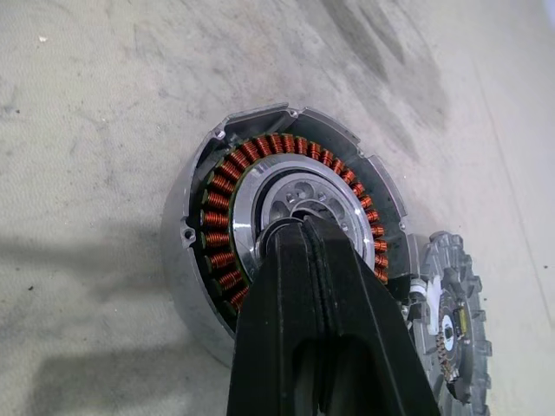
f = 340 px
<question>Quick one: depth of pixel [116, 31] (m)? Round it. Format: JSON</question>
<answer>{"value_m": 0.13}</answer>
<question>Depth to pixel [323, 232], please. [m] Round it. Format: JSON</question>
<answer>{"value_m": 0.08}</answer>
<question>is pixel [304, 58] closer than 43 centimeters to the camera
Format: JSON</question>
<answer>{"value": true}</answer>
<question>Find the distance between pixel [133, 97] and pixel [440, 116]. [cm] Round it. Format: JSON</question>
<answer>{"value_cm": 21}</answer>
